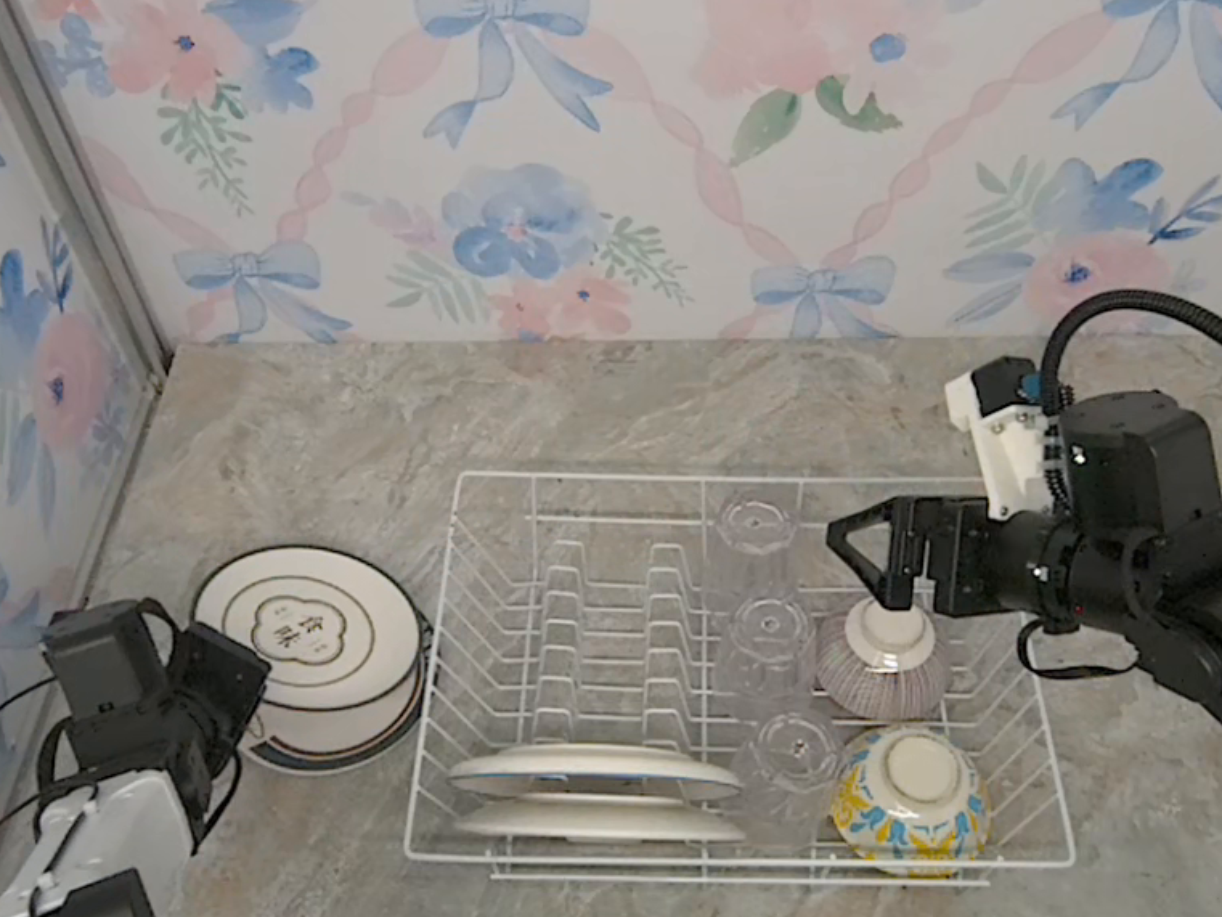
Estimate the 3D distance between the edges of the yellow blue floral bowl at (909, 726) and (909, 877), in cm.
10.6
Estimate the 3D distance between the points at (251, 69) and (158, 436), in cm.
37.1
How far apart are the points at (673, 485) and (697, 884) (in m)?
0.376
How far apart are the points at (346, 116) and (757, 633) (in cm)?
57.4
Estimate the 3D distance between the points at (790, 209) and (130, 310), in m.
0.654
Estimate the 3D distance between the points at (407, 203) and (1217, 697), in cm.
83.1
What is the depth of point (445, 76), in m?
1.018
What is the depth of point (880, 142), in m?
1.070
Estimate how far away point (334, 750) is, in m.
0.939
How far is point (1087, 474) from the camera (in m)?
0.590
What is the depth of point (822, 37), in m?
0.992
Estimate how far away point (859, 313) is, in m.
1.224
